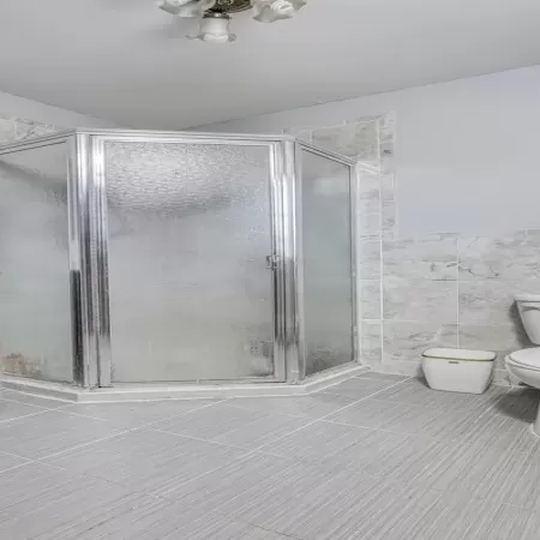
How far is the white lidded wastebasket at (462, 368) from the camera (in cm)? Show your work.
Edges: (420, 366), (492, 373)
True size: about 37.3 cm
Size in pixels = sqrt((492 - 420)^2 + (373 - 366)^2) = 72 px
Focal length: about 600 px
Distance from the camera = focal length * true size / size in pixels = 600 * 37.3 / 72 = 310.8 cm
